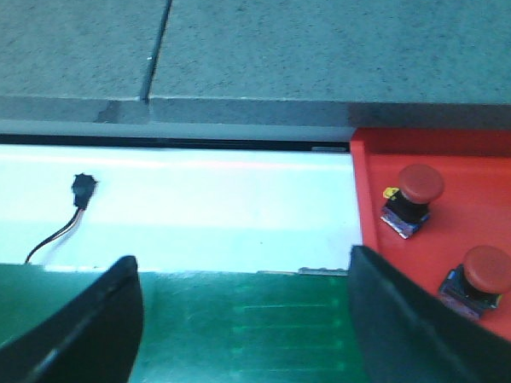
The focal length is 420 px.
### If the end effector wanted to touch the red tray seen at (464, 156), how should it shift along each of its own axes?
24.2 cm right; 8.0 cm down; 34.6 cm forward

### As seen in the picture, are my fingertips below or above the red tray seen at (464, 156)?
below

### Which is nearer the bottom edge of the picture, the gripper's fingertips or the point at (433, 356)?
the point at (433, 356)

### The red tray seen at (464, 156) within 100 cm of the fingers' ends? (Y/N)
Y

